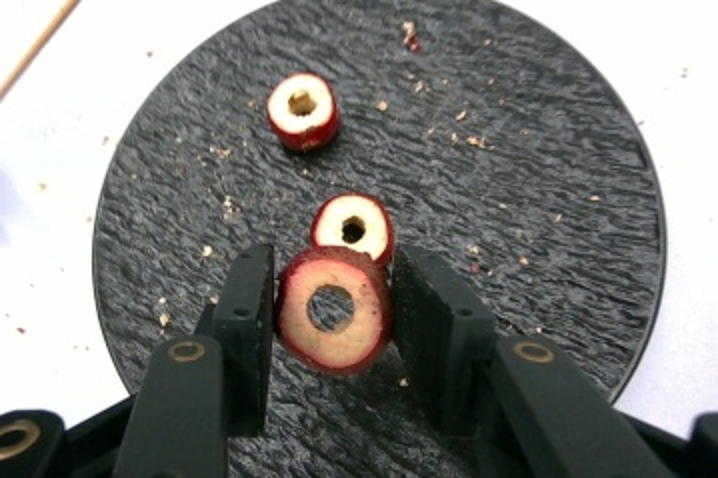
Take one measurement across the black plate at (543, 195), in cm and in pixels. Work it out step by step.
Actual span ≈ 20.9 cm
Edge pixels: (103, 193), (661, 200)
Apparent span = √((661 − 103)² + (200 − 193)²) = 558 px
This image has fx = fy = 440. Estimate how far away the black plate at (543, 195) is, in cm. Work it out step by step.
Distance = focal length × actual span / apparent span = 440 × 20.9 / 558 = 16.5 cm
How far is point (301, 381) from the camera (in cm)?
16.0
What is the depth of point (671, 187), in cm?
16.1
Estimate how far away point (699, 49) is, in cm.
17.2
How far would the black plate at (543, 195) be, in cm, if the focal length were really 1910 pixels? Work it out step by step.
Distance = focal length × actual span / apparent span = 1910 × 20.9 / 558 = 71.5 cm
